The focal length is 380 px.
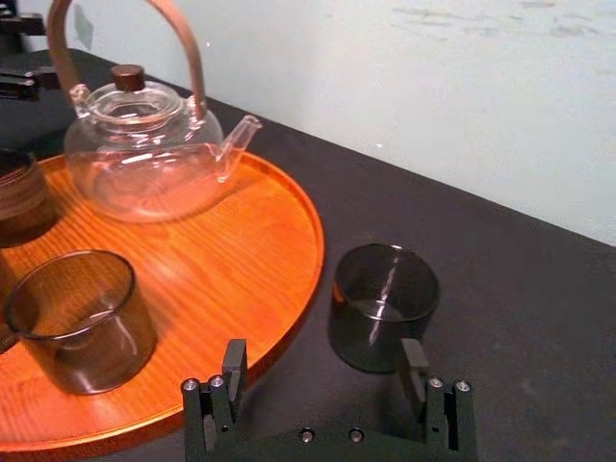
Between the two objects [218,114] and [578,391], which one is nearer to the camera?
[578,391]

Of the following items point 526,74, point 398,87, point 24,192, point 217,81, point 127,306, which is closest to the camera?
point 127,306

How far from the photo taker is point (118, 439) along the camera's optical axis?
0.198 m

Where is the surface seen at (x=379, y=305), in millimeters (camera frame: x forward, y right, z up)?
(291, 53, -53)

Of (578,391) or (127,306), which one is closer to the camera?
(127,306)

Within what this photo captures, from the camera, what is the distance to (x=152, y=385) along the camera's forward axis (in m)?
0.230

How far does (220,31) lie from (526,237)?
1.547 feet

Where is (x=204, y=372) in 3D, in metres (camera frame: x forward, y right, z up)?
(0.238, -0.067, -0.085)

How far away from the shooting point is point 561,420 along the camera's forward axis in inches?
9.00

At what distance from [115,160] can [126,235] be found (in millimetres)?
67

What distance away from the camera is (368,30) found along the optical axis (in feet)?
1.330

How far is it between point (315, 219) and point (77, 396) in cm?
21.6

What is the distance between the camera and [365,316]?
214 millimetres

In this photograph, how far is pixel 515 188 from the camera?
396mm

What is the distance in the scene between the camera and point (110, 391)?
0.741ft

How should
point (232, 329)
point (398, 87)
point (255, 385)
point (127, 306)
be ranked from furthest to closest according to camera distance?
point (398, 87), point (232, 329), point (255, 385), point (127, 306)

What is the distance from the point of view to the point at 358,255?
0.257 m

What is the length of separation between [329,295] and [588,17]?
301mm

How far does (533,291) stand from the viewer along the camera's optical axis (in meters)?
0.311

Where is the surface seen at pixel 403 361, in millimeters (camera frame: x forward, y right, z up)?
(168, 41, -55)

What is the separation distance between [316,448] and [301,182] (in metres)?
0.325

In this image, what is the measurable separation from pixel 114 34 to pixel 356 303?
0.685m

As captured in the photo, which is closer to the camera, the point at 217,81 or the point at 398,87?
the point at 398,87
